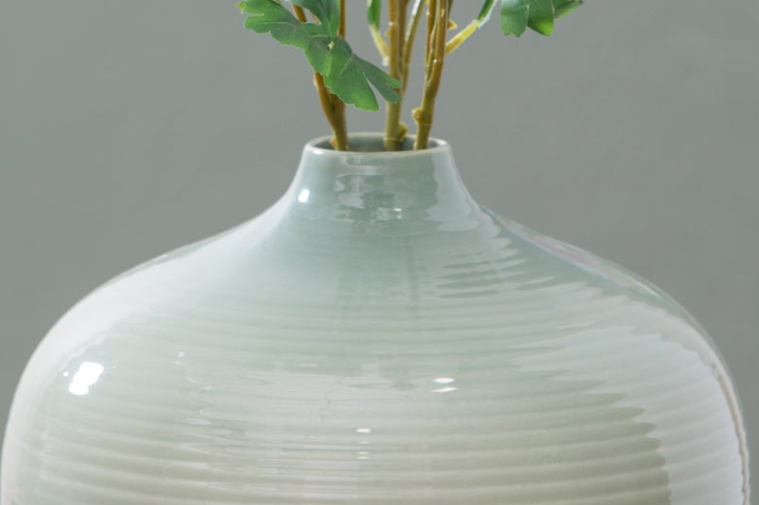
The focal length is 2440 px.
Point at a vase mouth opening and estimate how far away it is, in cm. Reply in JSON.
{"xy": [373, 146], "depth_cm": 87.3}
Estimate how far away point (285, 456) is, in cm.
75.1
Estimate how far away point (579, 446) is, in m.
0.76
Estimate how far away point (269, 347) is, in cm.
77.3
